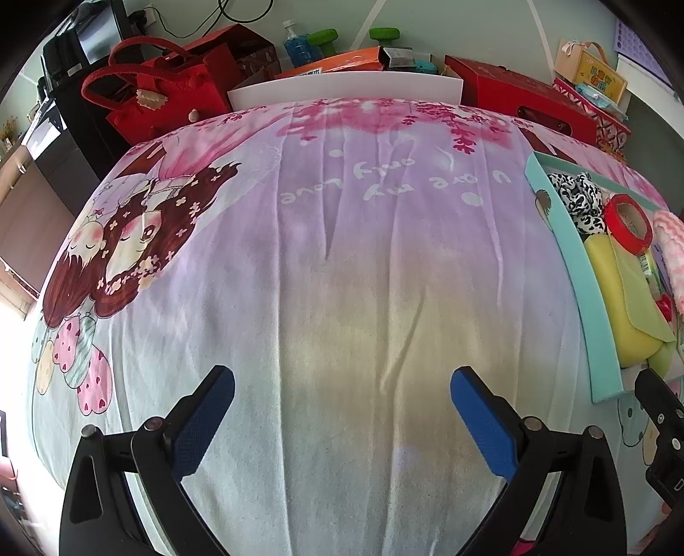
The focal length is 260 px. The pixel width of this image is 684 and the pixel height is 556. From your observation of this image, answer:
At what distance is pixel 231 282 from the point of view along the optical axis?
0.160 metres

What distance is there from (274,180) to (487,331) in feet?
0.660

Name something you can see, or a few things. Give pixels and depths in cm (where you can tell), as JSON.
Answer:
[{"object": "tray", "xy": [586, 308]}, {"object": "red felt bag", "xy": [163, 94]}, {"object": "cartoon-print bedsheet", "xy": [342, 257], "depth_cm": 16.4}, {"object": "white board", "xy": [342, 88], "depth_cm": 32.4}, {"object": "orange box", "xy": [342, 64]}]

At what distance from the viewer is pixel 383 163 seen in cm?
21.5

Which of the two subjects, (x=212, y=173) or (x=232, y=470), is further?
(x=212, y=173)

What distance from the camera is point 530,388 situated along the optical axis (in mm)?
110

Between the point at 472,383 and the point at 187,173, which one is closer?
the point at 472,383

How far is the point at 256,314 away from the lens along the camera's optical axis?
0.148 meters

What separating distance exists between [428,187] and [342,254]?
98 millimetres

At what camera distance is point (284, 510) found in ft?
0.308

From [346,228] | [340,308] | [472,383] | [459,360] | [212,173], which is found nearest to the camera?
[472,383]

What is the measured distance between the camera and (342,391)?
12.3 cm

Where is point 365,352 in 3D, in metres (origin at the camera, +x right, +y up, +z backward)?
(0.013, -0.030, -0.132)

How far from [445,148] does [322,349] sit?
0.230 meters

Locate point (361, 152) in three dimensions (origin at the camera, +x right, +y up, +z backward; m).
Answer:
(0.020, 0.136, -0.226)

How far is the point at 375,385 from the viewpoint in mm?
123

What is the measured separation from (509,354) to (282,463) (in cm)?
13.2

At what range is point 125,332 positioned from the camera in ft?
0.492
